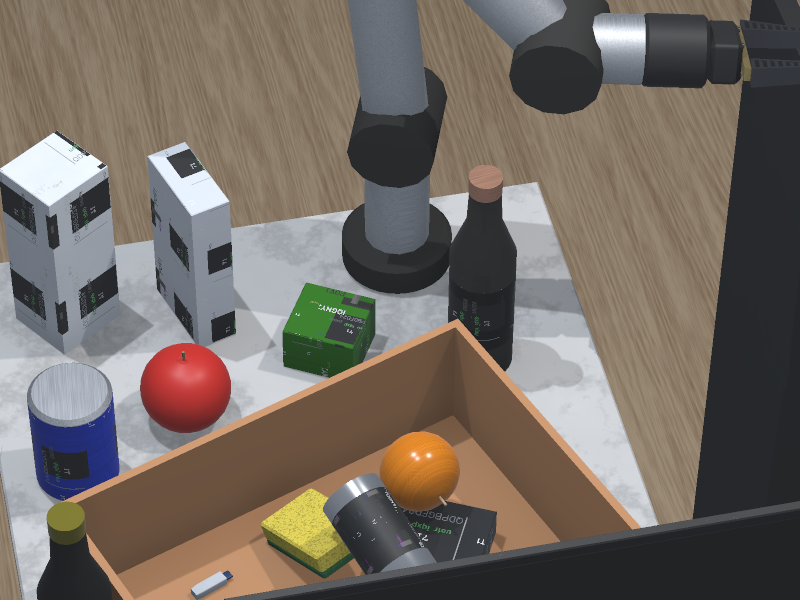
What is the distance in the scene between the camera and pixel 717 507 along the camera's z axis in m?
3.413

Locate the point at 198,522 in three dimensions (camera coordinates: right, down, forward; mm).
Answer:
(-175, 193, 2751)

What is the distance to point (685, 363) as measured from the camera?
4.107 meters

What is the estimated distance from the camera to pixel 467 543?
272.2 cm

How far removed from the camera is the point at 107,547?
270.1 centimetres

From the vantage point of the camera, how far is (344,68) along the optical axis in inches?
176.84

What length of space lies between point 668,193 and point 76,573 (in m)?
1.948

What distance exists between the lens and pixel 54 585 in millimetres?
2522

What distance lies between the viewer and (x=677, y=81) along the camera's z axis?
2.715 metres

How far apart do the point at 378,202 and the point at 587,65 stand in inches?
12.33

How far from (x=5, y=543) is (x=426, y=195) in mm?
1167

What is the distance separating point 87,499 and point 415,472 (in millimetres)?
280

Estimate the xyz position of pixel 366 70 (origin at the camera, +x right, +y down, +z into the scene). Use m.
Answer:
(-0.030, -0.203, 2.799)

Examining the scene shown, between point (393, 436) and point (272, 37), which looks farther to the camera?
point (272, 37)

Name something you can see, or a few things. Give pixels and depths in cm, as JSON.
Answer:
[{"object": "bottle", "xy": [484, 268], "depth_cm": 279.1}]

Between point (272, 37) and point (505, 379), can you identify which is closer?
point (505, 379)

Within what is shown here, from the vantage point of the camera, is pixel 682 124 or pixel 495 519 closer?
pixel 495 519

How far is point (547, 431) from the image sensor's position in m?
2.694
